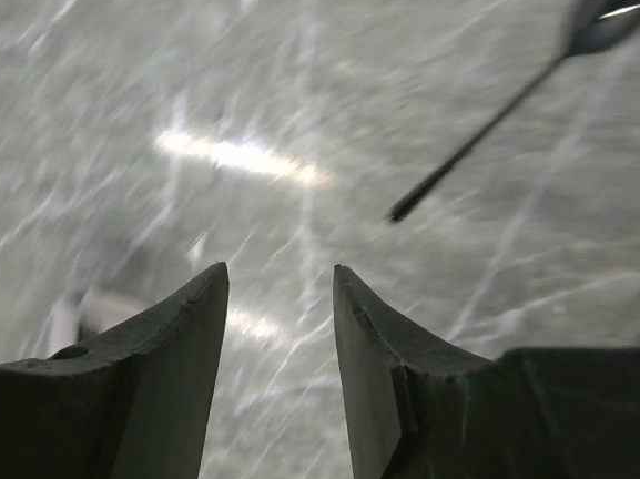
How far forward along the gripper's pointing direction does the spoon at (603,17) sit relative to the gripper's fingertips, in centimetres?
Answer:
Roughly 18.1 centimetres.
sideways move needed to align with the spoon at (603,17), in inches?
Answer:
Right: 7.5 inches.
